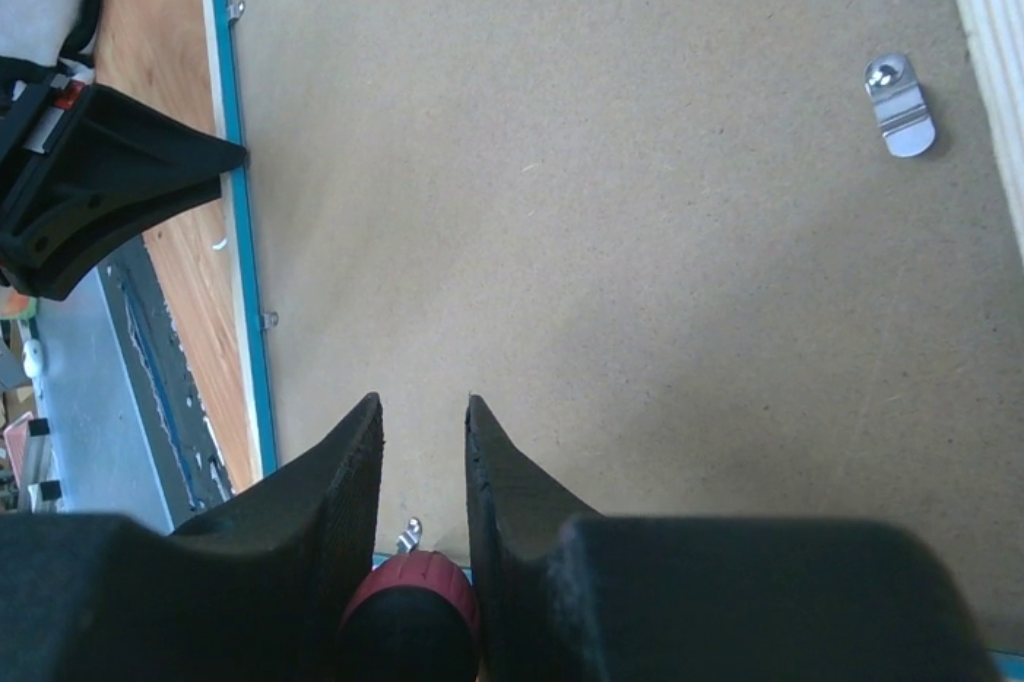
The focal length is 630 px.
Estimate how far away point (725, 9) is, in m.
0.155
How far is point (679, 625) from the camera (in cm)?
3.0
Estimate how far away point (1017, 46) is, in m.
0.115
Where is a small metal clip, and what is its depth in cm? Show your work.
Pixel: (909, 133)
Edges: (881, 57), (917, 155)
Apparent size = sqrt((917 - 881)^2 + (155 - 57)^2) = 104 px
True size: about 2.2 cm
Depth = focal length * true size / apparent size = 630 * 2.2 / 104 = 13.3 cm
